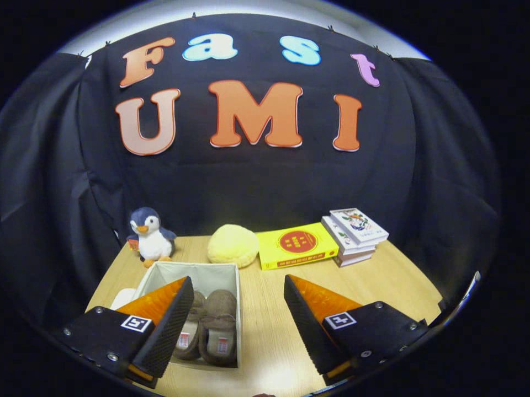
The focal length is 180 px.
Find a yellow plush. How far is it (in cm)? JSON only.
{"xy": [232, 248], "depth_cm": 51.5}
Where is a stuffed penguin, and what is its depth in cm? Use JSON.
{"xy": [153, 236], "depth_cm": 54.8}
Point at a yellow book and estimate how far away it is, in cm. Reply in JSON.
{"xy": [301, 244], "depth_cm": 58.4}
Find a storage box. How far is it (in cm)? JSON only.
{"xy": [215, 276], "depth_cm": 38.6}
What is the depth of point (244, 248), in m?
0.53
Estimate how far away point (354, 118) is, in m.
0.62
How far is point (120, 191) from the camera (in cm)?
77.5
